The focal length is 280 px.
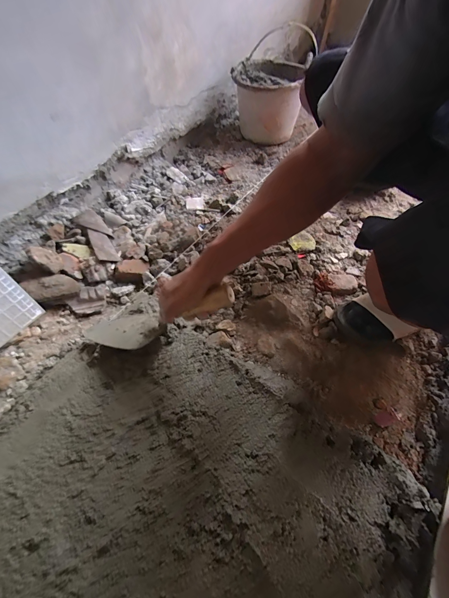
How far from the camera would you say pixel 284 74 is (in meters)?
0.98

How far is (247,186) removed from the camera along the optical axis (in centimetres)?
87.0

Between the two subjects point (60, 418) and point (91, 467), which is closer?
point (91, 467)

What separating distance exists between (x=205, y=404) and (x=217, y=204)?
1.850 feet

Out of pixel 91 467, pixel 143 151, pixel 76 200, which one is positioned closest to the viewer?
pixel 91 467

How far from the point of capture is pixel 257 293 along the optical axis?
24.41 inches

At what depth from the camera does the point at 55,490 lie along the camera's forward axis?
0.40 meters

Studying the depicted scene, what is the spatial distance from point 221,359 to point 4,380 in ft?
1.32

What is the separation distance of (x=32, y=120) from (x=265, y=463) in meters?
0.79

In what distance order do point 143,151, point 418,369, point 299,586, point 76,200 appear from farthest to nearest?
point 143,151
point 76,200
point 418,369
point 299,586

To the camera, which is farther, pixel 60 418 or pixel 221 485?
pixel 60 418

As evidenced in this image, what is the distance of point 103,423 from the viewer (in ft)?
1.47

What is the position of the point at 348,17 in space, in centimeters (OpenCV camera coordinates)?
(53.6, -122.0, 121.1)

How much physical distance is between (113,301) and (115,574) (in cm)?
46.8

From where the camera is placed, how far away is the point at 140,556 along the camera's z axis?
0.35 m

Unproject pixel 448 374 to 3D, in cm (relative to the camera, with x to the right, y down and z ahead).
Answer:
(40.2, 13.6, 50.2)

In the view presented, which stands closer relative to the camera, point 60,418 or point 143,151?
point 60,418

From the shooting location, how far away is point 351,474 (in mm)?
401

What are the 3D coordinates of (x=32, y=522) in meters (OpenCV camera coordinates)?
(-0.256, 0.299, 0.373)

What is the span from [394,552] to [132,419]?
0.40 m

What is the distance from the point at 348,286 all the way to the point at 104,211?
670mm

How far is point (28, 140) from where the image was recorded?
596 millimetres

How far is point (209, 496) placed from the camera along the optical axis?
1.283ft
